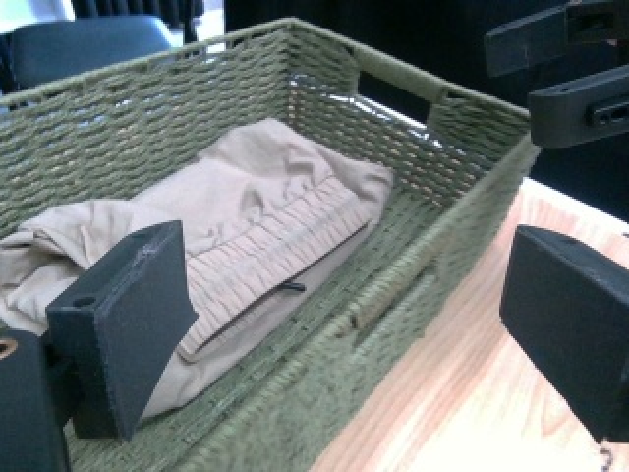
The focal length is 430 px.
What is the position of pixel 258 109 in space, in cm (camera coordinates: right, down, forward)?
(-5.8, -13.0, 43.8)

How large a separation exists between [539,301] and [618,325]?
0.059ft

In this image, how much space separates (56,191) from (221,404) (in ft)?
0.65

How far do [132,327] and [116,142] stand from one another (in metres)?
0.30

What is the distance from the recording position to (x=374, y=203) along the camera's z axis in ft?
1.21

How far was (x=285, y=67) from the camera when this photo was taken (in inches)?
17.26

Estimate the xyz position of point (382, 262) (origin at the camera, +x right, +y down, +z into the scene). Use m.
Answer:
(0.055, 0.022, 0.350)

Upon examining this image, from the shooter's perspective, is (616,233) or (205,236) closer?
(205,236)

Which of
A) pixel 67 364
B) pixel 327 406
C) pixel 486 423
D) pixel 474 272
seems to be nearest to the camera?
pixel 67 364

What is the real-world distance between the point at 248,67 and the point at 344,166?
0.14 metres

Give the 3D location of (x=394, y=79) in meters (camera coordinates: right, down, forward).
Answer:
(0.067, -0.133, 0.363)

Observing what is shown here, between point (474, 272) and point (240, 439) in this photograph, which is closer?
point (240, 439)

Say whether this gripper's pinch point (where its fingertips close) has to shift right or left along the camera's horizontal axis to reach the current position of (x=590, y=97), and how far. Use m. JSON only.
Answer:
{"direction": "right", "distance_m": 0.095}

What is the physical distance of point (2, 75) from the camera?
33.94 inches

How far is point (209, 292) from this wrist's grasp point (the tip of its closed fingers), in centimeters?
16.3

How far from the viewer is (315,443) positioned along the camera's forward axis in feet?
0.72

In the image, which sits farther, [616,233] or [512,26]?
[616,233]

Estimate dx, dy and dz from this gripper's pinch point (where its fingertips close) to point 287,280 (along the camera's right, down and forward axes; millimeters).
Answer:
(-25, 22, 175)

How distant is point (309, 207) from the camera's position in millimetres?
328

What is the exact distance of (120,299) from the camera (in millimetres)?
69

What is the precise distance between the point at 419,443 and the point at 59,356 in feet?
0.77

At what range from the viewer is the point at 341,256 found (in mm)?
335

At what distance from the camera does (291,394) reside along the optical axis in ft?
0.52

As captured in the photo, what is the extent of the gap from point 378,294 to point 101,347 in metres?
0.13

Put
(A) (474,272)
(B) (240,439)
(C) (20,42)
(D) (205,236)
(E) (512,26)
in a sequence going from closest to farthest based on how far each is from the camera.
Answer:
(B) (240,439), (E) (512,26), (D) (205,236), (A) (474,272), (C) (20,42)

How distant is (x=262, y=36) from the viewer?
40.0 centimetres

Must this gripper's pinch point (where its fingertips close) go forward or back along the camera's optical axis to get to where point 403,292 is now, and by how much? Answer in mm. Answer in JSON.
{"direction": "forward", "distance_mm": 127}
